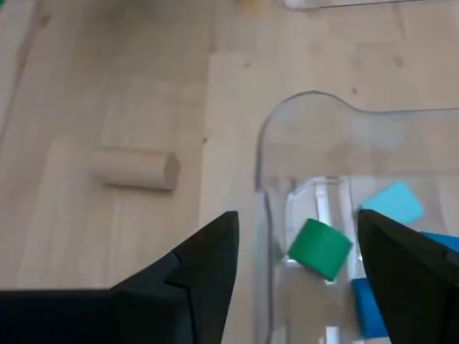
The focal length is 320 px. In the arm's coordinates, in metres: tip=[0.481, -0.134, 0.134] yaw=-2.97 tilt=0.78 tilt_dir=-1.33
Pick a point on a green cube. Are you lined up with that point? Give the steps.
Green cube: at (319, 250)
Going straight down, the gripper lands at: (294, 270)
Error right in the image ≈ 0.017 m
Error up in the image ≈ 0.010 m
Image right, in the arm's axes = (cos(yaw), sin(yaw)) = (cos(-2.97), sin(-2.97)) = (-0.985, -0.171)
Image up, in the arm's axes = (-sin(yaw), cos(yaw)) = (0.171, -0.985)
Move = error right * image right + error up * image up = 0.017 * (-0.985, -0.171) + 0.010 * (0.171, -0.985) = (-0.015, -0.013) m
New position = tip + move = (0.481, -0.134) + (-0.015, -0.013) = (0.466, -0.147) m
Distance to move = sqrt((-0.015)^2 + (-0.013)^2) = 0.01985 m
Lined up (within 0.02 m)? 0.01985 < 0.02, so yes
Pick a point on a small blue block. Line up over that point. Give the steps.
Small blue block: at (395, 203)
Going straight down, the gripper lands at: (294, 270)
Error right in the image ≈ 0.072 m
Error up in the image ≈ 0.042 m
Image right, in the arm's axes = (cos(yaw), sin(yaw)) = (cos(-2.97), sin(-2.97)) = (-0.985, -0.171)
Image up, in the arm's axes = (-sin(yaw), cos(yaw)) = (0.171, -0.985)
Move = error right * image right + error up * image up = 0.072 * (-0.985, -0.171) + 0.042 * (0.171, -0.985) = (-0.064, -0.054) m
New position = tip + move = (0.481, -0.134) + (-0.064, -0.054) = (0.417, -0.188) m
Distance to move = sqrt((-0.064)^2 + (-0.054)^2) = 0.084 m
Lined up before moving (within 0.02 m)? 0.084 >= 0.02, so no
